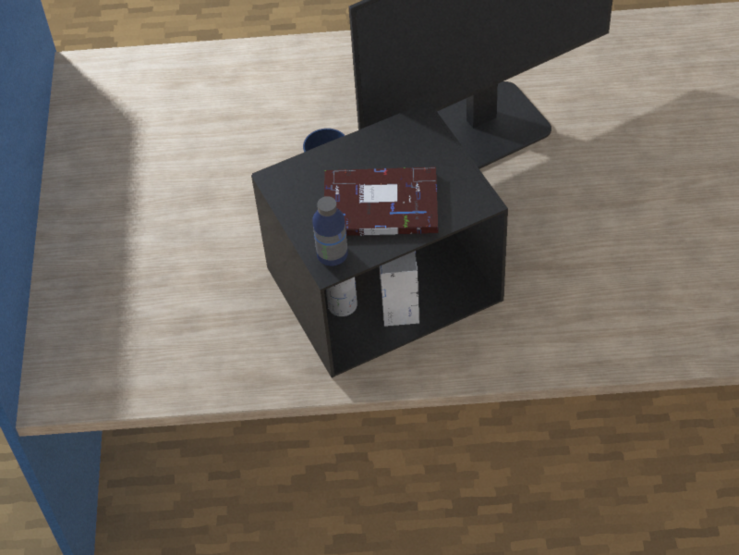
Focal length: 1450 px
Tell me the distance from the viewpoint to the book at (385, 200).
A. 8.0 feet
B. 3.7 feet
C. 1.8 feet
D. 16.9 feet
A. 8.0 feet

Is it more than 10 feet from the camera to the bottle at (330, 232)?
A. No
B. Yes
A. No

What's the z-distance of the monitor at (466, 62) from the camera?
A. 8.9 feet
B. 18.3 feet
A. 8.9 feet

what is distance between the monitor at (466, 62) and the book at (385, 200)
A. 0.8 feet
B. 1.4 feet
B. 1.4 feet

